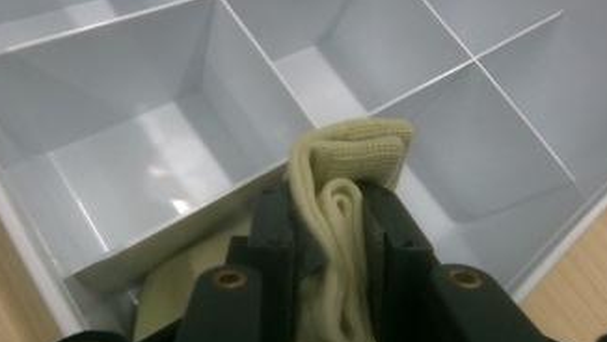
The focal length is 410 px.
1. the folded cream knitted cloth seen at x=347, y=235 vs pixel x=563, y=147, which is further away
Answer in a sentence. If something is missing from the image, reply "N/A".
From the camera's viewpoint, the farther of the folded cream knitted cloth seen at x=347, y=235 and pixel x=563, y=147 is pixel x=563, y=147.
